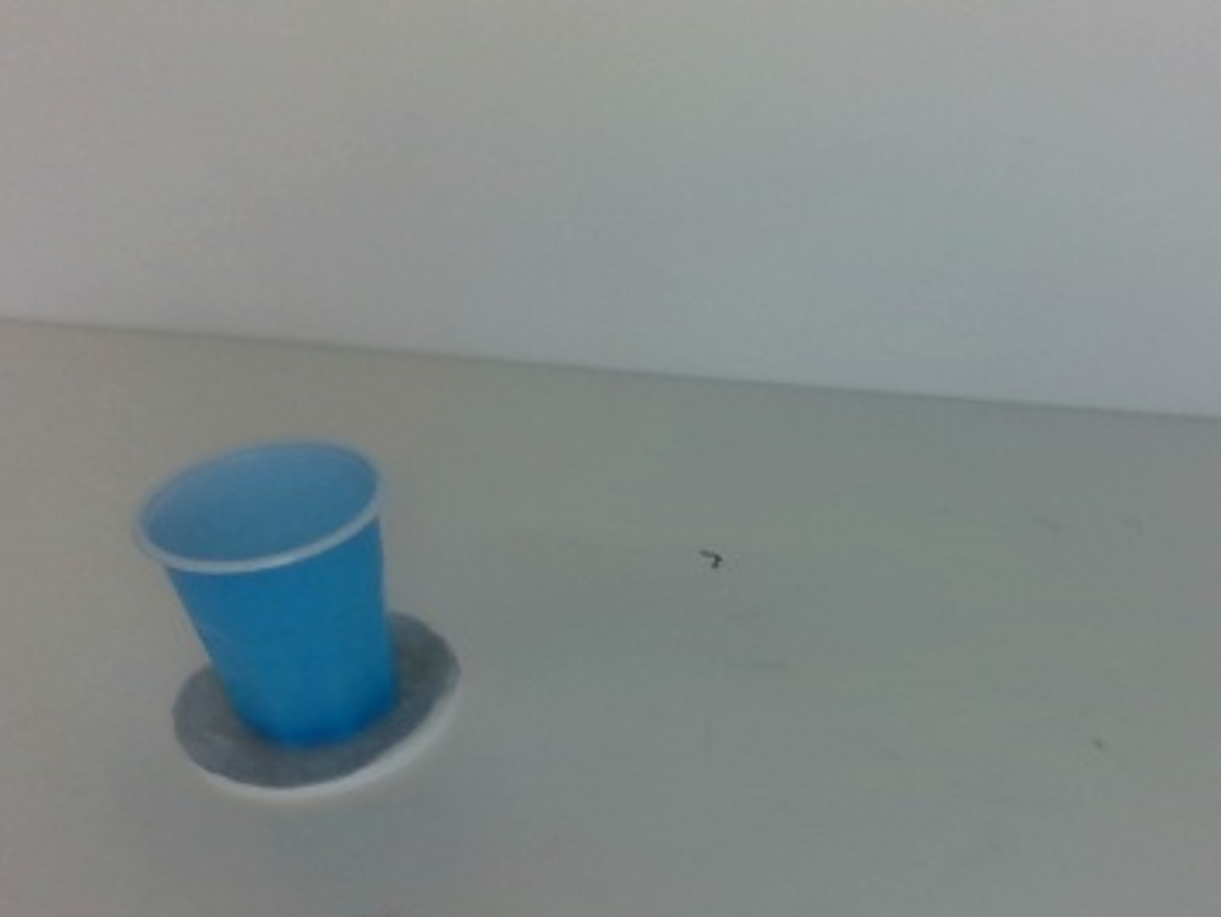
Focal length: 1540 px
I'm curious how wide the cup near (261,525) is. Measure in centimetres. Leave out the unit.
5.5
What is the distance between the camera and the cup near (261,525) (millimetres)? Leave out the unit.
464
